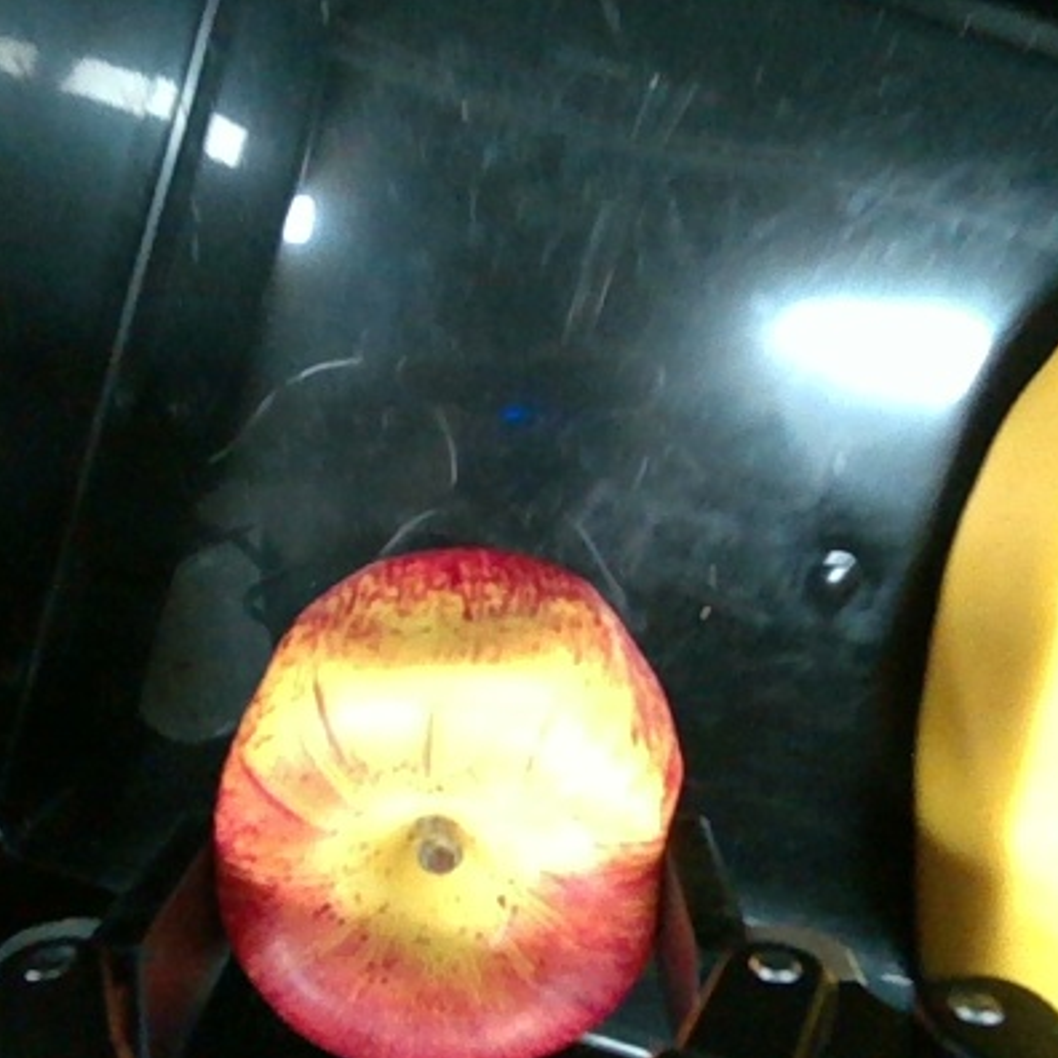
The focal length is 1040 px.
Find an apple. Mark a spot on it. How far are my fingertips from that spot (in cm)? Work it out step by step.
Where the fingertips would meet: pixel (440, 902), depth ~ 16.4 cm
Apple: pixel (452, 786), depth ~ 12.8 cm
Ahead = object depth - fingertip depth = 12.8 - 16.4 = -3.6 cm
Right of the fingertips ~ 0.4 cm
Down from the fingertips ~ -2.8 cm
Distance = sqrt(ahead**2 + right**2 + down**2) = sqrt((-3.6)**2 + 0.4**2 + (-2.8)**2) = 4.6 cm
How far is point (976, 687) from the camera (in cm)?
17.9
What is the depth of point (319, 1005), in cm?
13.6
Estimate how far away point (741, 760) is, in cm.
21.0
